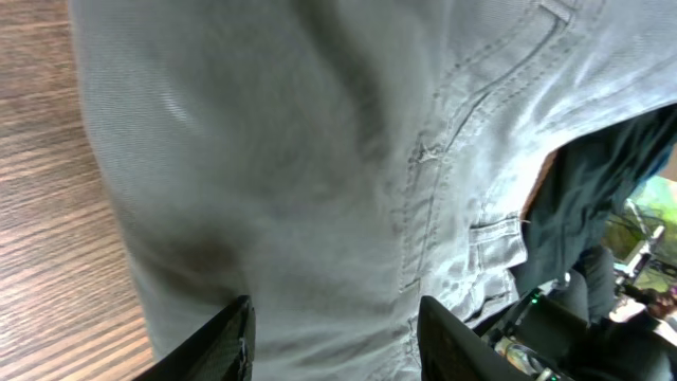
Seen from the camera, the spot at pixel (x=402, y=169) lies at a depth of 0.147 metres.
Seen from the camera, the spot at pixel (x=348, y=95) lies at a depth of 0.114 metres.
Seen from the camera, the spot at pixel (x=22, y=188) lies at a depth of 0.090 metres.
Seen from the camera, the spot at pixel (x=79, y=82) lies at a depth of 0.085 metres.
Seen from the camera, the spot at pixel (x=455, y=201) lies at a depth of 0.181 metres.
Seen from the camera, the spot at pixel (x=38, y=309) lies at a depth of 0.105 metres.
The spot at pixel (x=331, y=324) has a depth from the camera of 0.162 metres.
The estimated distance from the spot at pixel (x=331, y=324) to the spot at pixel (x=455, y=201) is 0.089 metres.
